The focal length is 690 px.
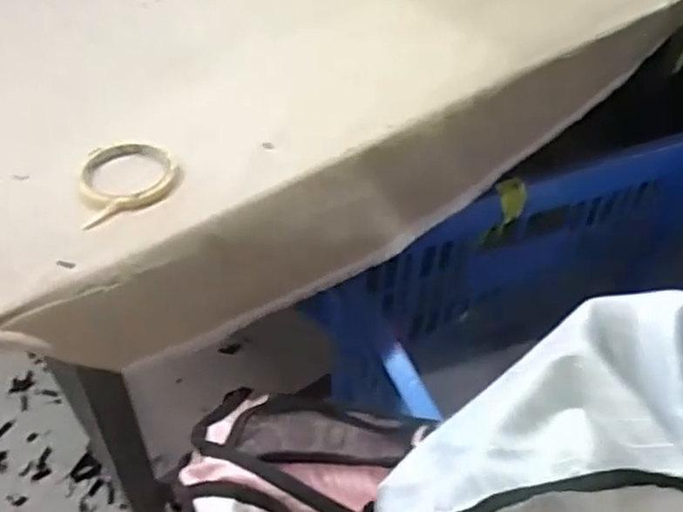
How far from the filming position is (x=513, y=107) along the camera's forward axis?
2.682 ft

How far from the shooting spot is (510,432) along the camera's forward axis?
37.7 cm

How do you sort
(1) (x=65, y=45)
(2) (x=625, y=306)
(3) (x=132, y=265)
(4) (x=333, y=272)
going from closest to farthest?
(2) (x=625, y=306), (3) (x=132, y=265), (4) (x=333, y=272), (1) (x=65, y=45)

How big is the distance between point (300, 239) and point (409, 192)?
0.459ft

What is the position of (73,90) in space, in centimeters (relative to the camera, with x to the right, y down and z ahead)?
(-29.7, -18.3, 76.6)

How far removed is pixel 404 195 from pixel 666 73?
770 millimetres

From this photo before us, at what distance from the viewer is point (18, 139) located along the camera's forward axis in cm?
69.4

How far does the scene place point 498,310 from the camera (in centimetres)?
113.0

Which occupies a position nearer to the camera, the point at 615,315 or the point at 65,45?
the point at 615,315

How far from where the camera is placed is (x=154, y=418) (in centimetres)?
133.2

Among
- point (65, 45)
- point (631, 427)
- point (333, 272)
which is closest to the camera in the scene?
point (631, 427)

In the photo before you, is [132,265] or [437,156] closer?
[132,265]

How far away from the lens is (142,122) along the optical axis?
0.74 meters

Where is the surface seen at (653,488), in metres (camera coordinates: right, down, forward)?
(0.140, 0.104, 0.309)

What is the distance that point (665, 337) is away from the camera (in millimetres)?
382

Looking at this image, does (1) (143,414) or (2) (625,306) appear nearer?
(2) (625,306)

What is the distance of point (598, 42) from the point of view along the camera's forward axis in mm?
885

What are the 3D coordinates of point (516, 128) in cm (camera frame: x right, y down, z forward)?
(21.3, -15.5, 84.0)

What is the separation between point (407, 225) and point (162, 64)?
36.6 centimetres

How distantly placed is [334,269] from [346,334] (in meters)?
0.27

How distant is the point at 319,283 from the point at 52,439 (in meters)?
0.81

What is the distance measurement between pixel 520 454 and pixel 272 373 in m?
1.12

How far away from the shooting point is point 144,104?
773 millimetres
